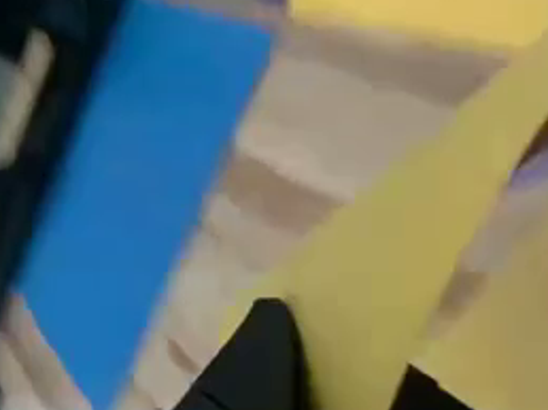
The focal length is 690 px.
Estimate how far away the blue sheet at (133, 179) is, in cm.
56.3
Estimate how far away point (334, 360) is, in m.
0.08
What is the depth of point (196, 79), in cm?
52.0
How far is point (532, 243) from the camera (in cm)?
29.2
